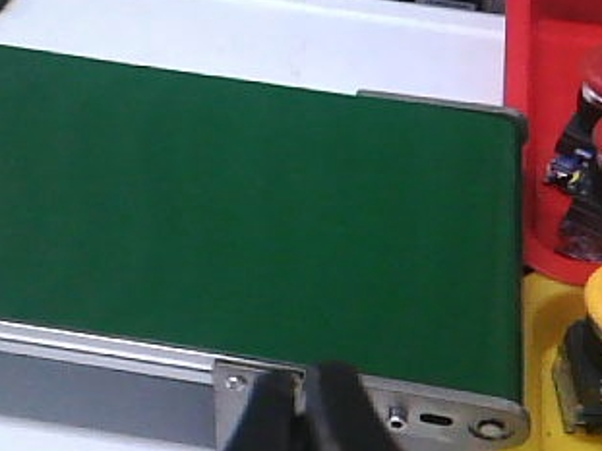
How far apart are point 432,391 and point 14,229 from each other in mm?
174

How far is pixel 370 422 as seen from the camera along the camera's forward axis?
0.098 meters

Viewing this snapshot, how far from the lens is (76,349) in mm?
351

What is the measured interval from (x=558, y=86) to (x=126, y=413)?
0.310 meters

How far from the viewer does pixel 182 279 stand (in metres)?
0.365

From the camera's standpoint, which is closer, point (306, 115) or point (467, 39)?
point (306, 115)

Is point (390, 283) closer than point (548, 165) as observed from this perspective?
Yes

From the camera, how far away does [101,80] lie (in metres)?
0.436

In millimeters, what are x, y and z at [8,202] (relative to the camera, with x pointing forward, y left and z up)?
(386, 118, 10)

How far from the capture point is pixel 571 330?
0.394m

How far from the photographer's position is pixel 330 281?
36.7 centimetres

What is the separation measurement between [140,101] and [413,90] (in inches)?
7.28

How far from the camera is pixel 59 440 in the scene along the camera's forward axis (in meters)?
0.397

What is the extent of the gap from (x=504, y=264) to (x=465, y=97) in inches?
7.55

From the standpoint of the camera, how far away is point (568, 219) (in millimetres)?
449

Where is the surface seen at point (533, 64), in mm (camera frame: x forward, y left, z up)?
(561, -137, 95)

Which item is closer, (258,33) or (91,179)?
(91,179)

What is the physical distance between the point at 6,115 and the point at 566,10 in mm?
349

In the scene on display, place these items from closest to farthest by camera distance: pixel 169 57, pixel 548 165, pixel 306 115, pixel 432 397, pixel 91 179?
pixel 432 397 < pixel 91 179 < pixel 306 115 < pixel 548 165 < pixel 169 57

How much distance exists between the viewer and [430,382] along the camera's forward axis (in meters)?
0.339

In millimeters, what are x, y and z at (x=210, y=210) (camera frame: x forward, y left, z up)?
(388, 37, 6)

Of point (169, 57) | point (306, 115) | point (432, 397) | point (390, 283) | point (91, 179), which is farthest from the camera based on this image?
point (169, 57)

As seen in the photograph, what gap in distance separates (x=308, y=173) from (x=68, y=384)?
5.34 inches
